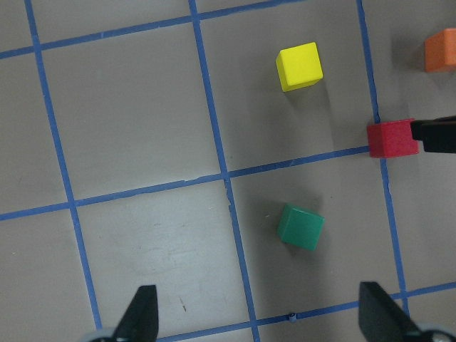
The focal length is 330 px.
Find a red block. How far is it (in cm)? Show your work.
Position in the image: (390, 139)
Edge pixels: (390, 122), (395, 156)
Apparent size = sqrt((395 - 390)**2 + (156 - 122)**2) = 34 px
True size ~ 4.7 cm
Distance from the camera = focal length * true size / apparent size = 330 * 4.7 / 34 = 45.6 cm
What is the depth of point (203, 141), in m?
0.50
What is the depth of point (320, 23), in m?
0.49
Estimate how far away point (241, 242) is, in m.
0.51
